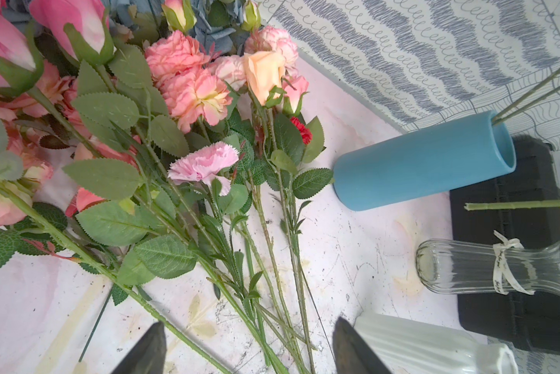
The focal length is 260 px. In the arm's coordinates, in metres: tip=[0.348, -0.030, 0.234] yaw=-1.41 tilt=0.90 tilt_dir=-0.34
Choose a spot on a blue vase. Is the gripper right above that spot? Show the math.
Blue vase: pixel (421, 163)
Going straight down, the gripper lands at: (151, 296)
Offset right in the picture ~ 0.296 m
Offset up in the picture ~ 0.145 m
Picture right, in the arm's axes = (cos(yaw), sin(yaw)) = (cos(-1.41), sin(-1.41)) = (0.160, -0.987)
Picture up, in the arm's axes = (-sin(yaw), cos(yaw)) = (0.987, 0.160)
Move = offset right * picture right + offset up * picture up = 0.296 * (0.160, -0.987) + 0.145 * (0.987, 0.160) = (0.190, -0.269) m
New position = tip + move = (0.348, -0.030) + (0.190, -0.269) = (0.538, -0.299) m
Distance to move = sqrt(0.190**2 + (-0.269)**2) = 0.329 m
Lined up (within 0.02 m)? 0.329 >= 0.02, so no
